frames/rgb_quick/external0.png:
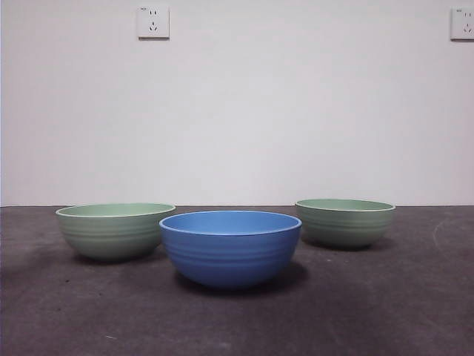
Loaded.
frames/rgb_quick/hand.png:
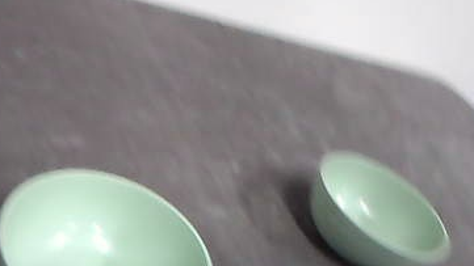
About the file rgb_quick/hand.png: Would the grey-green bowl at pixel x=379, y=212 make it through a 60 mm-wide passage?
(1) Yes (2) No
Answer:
(2) No
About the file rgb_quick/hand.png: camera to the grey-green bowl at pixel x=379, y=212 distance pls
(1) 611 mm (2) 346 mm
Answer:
(1) 611 mm
